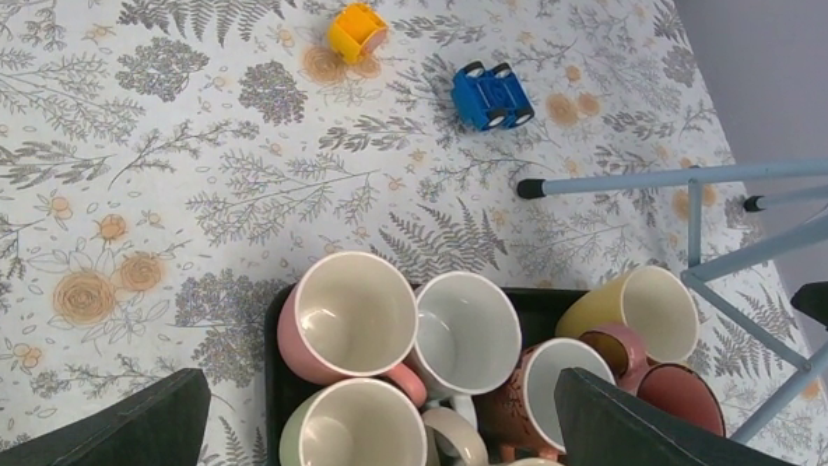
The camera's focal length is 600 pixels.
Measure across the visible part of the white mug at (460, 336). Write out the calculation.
True size: about 9.4 cm
Edges: (428, 392), (492, 282)
Size in pixels = sqrt((492 - 428)^2 + (392 - 282)^2) = 127 px
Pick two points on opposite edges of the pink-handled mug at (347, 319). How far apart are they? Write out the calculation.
True size: about 8.7 cm
Edges: (285, 305), (416, 335)
Size in pixels = sqrt((416 - 285)^2 + (335 - 305)^2) = 134 px
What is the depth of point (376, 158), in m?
0.539
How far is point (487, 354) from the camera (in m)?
0.466
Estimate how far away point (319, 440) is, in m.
0.398
